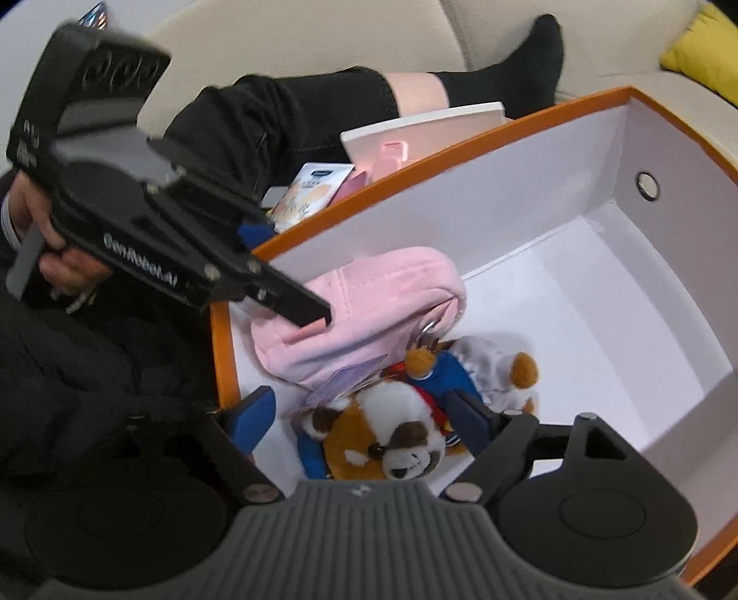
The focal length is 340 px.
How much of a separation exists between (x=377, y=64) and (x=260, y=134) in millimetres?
192

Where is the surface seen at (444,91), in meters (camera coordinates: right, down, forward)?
(0.082, -0.258, 0.318)

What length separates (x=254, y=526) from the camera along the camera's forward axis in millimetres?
46

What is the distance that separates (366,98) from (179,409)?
0.32 metres

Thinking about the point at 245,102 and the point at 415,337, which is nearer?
the point at 415,337

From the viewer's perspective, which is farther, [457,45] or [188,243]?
[457,45]

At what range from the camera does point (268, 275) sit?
134mm

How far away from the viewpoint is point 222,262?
120mm

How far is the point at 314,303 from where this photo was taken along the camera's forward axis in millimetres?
145

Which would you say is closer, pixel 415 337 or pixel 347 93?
pixel 415 337

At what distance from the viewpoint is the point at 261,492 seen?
58mm

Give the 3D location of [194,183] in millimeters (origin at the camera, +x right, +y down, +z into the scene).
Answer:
(-86, -66, 140)

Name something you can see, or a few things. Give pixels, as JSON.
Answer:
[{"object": "brown-and-white plush toy", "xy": [397, 443]}, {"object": "pink pouch", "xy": [365, 305]}]

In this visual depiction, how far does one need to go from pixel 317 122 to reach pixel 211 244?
24.4cm

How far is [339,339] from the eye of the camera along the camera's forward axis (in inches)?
6.05

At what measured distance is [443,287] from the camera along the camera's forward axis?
0.16 m

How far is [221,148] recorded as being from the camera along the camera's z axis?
11.16 inches

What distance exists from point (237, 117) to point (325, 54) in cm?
16.3
